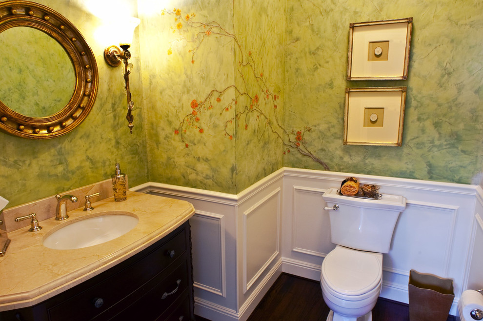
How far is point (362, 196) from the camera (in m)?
1.956
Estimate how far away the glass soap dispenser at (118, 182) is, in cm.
162.1
